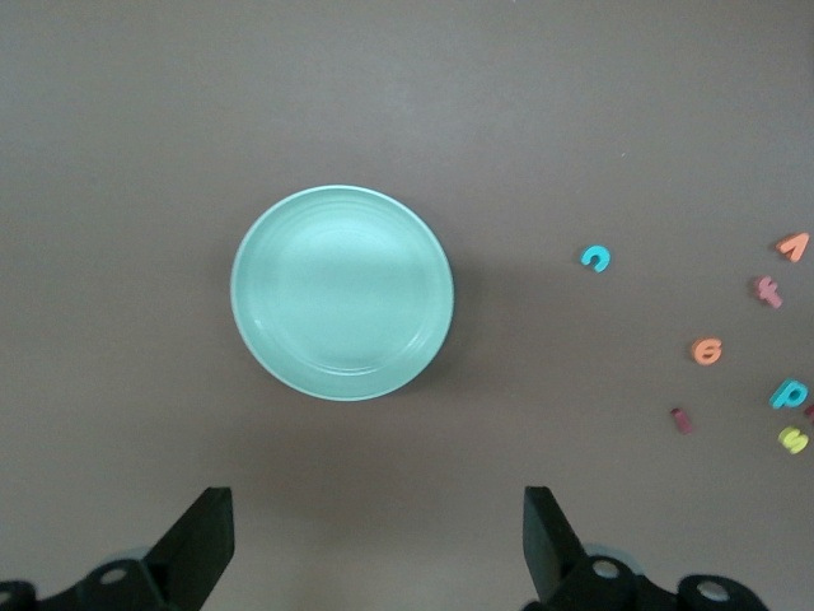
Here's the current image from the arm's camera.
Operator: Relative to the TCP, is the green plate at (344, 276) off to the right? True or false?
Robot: False.
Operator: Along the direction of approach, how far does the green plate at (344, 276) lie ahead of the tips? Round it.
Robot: 30 centimetres.
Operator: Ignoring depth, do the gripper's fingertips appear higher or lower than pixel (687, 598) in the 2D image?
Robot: Higher.
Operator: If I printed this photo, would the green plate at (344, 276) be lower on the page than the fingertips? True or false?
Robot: False.
